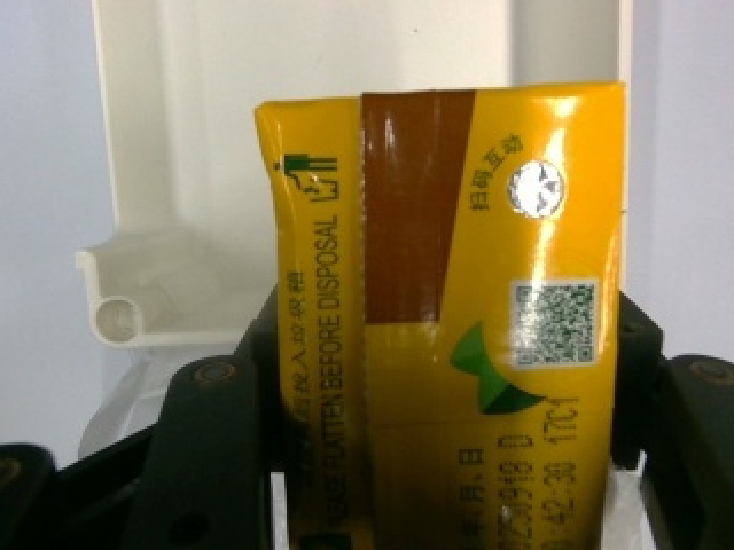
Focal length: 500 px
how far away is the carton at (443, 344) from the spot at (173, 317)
15.5 centimeters.

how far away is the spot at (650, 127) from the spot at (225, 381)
25.3 centimeters.

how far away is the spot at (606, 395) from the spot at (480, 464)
2.0 centimeters.

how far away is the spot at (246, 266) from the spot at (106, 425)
9.2 centimeters.

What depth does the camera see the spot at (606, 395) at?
6.6 centimeters.

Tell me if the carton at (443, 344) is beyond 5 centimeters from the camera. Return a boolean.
True

